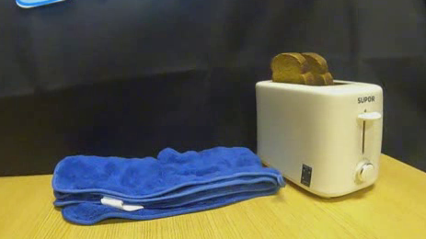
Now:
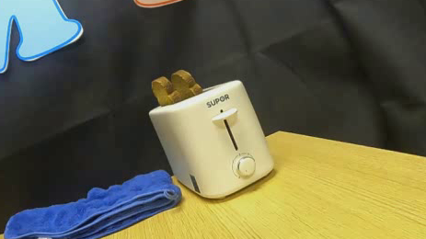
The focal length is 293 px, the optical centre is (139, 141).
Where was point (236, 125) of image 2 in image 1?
[370, 129]
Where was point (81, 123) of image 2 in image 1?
[175, 73]
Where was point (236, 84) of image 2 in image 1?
[377, 88]
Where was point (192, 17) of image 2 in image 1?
[313, 4]
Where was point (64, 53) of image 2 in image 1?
out of view
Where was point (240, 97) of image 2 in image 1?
[379, 103]
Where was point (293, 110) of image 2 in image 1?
hidden
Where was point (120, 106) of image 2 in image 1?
[221, 67]
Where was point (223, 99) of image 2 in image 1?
[369, 100]
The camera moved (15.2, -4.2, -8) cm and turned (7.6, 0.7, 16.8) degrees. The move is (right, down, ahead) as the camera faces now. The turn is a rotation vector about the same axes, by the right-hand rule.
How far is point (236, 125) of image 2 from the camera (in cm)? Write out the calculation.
Match in image 1: (370, 129)
Lens distortion: too large to triangulate
Estimated depth ≈ 38.5 cm
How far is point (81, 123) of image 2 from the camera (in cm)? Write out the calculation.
Match in image 1: (175, 73)
Lens distortion: too large to triangulate
Estimated depth ≈ 62.7 cm
